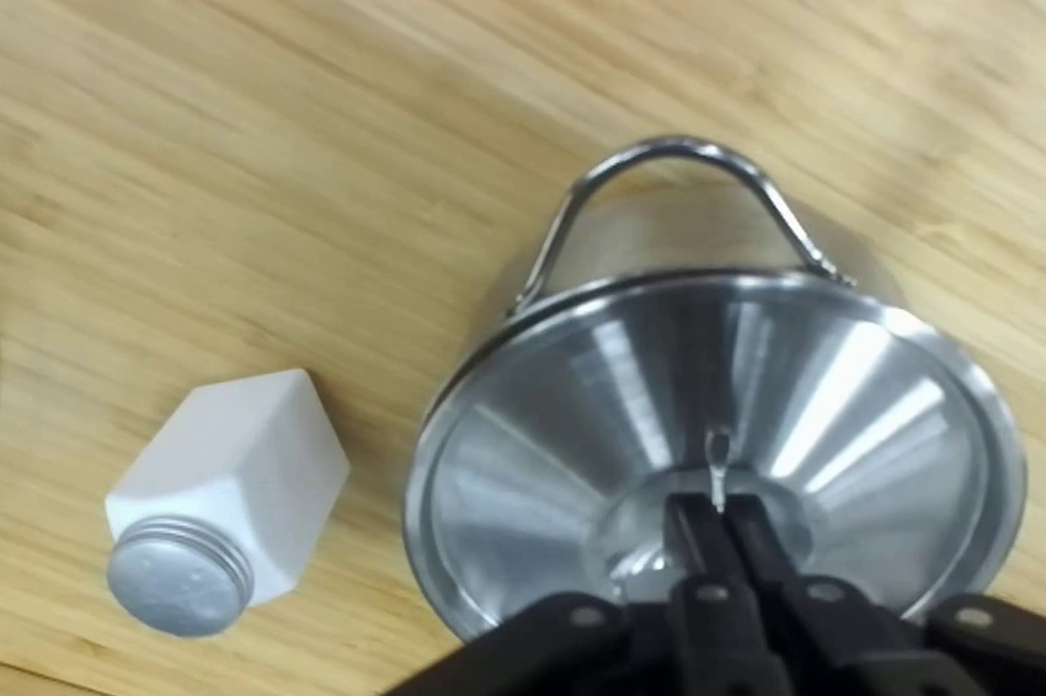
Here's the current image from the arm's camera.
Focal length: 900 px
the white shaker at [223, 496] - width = 4.9 cm.
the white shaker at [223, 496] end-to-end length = 7.2 cm.
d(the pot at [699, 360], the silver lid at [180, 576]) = 12.2 cm.
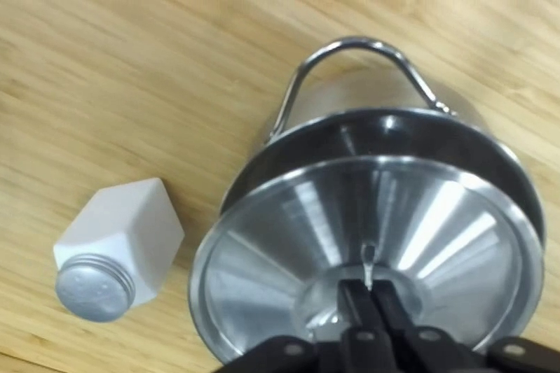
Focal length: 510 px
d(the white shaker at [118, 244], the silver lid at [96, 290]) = 2.0 cm.
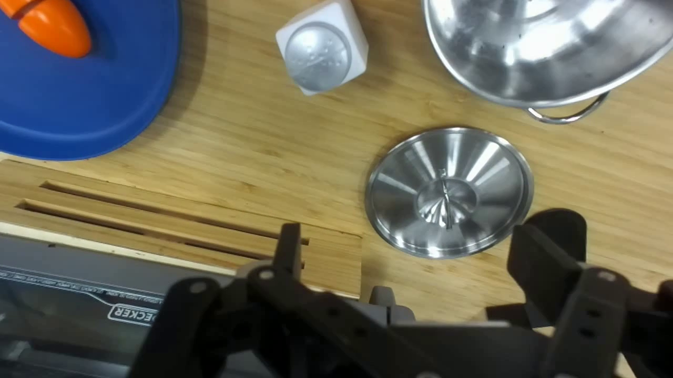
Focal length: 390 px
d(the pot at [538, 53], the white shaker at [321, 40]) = 12.8 cm.
